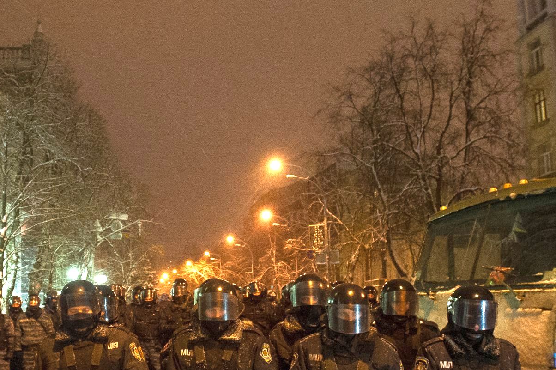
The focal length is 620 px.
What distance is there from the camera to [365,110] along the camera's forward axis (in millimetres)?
23736

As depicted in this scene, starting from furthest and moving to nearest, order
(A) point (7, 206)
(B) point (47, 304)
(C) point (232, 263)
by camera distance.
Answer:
(C) point (232, 263)
(A) point (7, 206)
(B) point (47, 304)

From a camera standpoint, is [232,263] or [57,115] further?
[232,263]

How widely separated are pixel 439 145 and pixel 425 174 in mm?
1227

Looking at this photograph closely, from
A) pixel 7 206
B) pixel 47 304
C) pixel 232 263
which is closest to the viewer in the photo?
pixel 47 304

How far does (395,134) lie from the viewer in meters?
23.3

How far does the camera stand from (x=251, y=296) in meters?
12.7

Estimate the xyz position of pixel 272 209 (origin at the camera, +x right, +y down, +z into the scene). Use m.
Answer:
(-0.55, 1.54, 37.96)

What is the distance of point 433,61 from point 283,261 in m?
17.0

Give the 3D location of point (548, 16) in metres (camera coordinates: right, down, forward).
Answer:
(13.44, -8.42, 36.23)

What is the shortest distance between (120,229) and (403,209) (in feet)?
42.5

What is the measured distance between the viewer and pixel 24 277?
2863 cm

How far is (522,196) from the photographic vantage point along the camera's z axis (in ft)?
18.5

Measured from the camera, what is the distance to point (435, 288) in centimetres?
625

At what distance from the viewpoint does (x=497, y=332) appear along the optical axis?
16.8ft

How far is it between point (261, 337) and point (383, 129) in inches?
756

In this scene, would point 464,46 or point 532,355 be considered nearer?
point 532,355

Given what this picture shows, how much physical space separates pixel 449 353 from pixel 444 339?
112 millimetres

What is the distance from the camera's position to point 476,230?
606cm

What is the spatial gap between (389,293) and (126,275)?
3199 cm

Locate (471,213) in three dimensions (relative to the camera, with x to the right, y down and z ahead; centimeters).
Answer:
(173, 30, 618)

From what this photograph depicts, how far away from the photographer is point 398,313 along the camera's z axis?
6019mm
